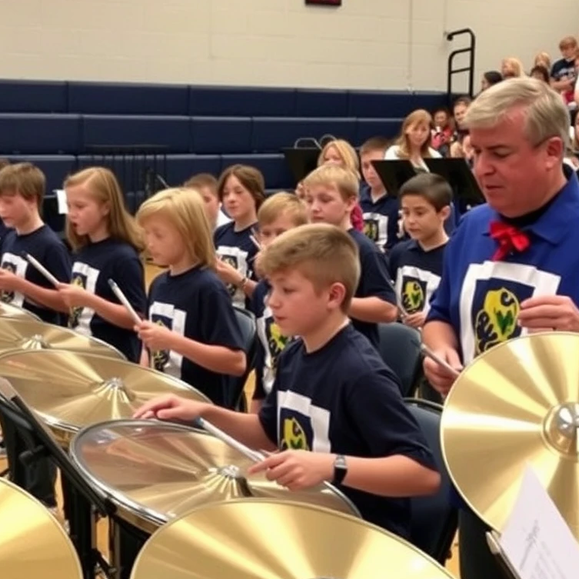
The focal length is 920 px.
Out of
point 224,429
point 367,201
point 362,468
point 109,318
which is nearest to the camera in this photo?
point 362,468

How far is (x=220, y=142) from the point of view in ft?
29.7

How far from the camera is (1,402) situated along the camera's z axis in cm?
176

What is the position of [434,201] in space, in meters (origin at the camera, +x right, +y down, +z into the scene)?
(0.50, -0.30, 3.17)

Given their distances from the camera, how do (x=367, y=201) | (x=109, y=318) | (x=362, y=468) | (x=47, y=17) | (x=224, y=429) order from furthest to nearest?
(x=47, y=17)
(x=367, y=201)
(x=109, y=318)
(x=224, y=429)
(x=362, y=468)

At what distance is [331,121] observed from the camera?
379 inches

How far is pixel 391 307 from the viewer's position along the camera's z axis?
8.77 ft

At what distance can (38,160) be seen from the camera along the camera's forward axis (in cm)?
777

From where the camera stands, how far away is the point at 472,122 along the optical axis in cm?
151

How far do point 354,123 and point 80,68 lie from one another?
9.43 ft

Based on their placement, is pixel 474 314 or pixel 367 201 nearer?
pixel 474 314

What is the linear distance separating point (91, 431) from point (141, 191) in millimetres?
7022

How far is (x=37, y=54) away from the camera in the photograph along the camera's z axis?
8.61 meters

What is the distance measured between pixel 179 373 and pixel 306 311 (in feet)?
2.97

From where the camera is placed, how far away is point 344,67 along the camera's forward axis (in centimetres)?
1037

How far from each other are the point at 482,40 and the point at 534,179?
10275 mm

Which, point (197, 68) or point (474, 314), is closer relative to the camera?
point (474, 314)

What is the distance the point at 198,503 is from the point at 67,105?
7.70m

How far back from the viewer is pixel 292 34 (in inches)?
391

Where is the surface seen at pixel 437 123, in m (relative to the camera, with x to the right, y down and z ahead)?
(1.37, -1.54, 8.55)

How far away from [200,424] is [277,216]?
53.5 inches

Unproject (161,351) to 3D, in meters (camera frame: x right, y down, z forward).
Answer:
(-0.35, 0.17, 2.49)

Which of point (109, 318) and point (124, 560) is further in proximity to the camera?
point (109, 318)
